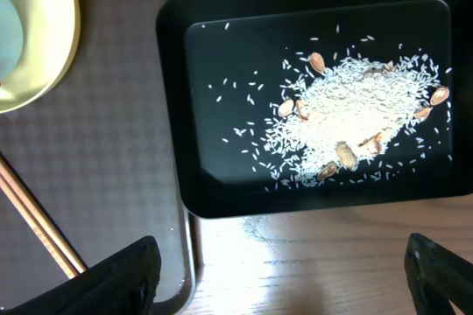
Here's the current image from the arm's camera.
Quick one: lateral offset from the jaws to the black tray seen at (210, 52)?
left 6.4 cm
How far past the fingertips, in the pointing direction, is the round yellow plate seen at (50, 17)?
around 21.1 cm
Find the left/right offset of the round yellow plate seen at (50, 17) relative to the tips of the gripper.
left 20.7 cm
